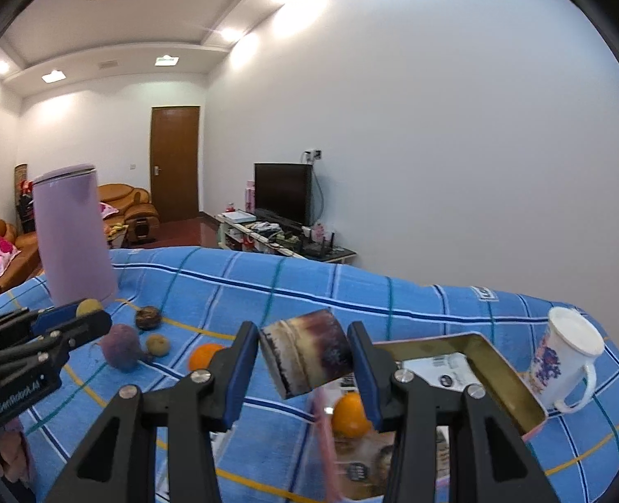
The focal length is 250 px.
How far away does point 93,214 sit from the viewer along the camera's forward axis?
273 mm

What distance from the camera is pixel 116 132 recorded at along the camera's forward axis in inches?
114.64

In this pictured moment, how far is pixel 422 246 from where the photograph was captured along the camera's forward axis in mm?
1245

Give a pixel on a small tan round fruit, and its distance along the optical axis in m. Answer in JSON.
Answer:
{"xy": [158, 344], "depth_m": 0.230}

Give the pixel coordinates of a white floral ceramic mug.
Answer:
(565, 360)

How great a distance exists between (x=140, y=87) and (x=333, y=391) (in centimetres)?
494.0

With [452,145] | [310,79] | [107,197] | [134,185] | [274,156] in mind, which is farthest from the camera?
[134,185]

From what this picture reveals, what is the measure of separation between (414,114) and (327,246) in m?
0.953

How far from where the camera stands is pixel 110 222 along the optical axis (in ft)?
7.892

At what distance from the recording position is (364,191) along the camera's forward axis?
1500mm

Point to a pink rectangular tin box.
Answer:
[509, 384]

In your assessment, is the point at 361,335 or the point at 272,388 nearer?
the point at 361,335

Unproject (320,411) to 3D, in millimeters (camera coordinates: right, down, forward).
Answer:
(9, 119, 161)

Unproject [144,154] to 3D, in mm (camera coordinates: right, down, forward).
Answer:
(-2772, -1693, 3373)

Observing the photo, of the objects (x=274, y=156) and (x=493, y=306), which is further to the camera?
(x=274, y=156)

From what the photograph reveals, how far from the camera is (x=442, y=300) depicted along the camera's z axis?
0.966 feet

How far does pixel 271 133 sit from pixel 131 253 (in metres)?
2.124

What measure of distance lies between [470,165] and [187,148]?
4321 millimetres

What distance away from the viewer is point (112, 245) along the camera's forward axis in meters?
1.531

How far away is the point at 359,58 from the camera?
4.193 feet
